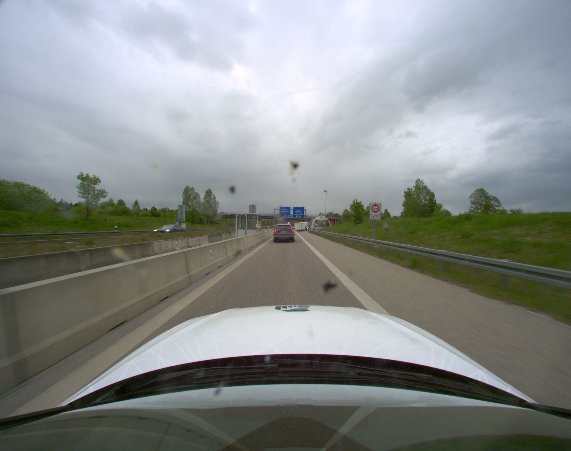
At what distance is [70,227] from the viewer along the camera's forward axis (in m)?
26.1

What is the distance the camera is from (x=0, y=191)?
26.2 metres

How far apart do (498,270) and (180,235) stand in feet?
50.3

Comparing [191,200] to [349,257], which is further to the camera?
[191,200]

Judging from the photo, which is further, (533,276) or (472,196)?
(472,196)

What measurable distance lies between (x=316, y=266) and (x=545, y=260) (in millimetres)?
7263

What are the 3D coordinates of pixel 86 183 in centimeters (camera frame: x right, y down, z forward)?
(-2993, -593, 3147)

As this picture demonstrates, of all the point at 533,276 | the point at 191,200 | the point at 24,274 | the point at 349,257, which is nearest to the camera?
the point at 533,276

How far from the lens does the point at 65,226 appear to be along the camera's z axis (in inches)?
1018

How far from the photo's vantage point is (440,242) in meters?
12.7

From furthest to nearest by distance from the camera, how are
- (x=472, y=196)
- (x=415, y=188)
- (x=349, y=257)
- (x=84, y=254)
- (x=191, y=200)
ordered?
(x=191, y=200) > (x=472, y=196) > (x=415, y=188) > (x=349, y=257) > (x=84, y=254)

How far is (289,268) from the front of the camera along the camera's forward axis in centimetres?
760

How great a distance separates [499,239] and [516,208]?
10.7 m

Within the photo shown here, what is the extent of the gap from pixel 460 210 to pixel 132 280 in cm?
2138

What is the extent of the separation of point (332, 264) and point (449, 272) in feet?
11.8

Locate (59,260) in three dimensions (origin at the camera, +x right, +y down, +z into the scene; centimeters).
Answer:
(-653, 103, 607)

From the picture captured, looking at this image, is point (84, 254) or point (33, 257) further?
point (84, 254)

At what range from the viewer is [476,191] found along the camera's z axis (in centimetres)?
5524

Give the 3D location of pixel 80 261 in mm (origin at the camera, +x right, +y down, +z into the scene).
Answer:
(-6507, 1151, 6667)

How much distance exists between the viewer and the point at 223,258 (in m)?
8.48

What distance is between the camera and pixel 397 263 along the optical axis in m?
8.48

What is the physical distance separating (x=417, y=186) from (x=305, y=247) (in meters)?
34.0

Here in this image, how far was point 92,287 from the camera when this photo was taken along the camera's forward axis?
2.99m
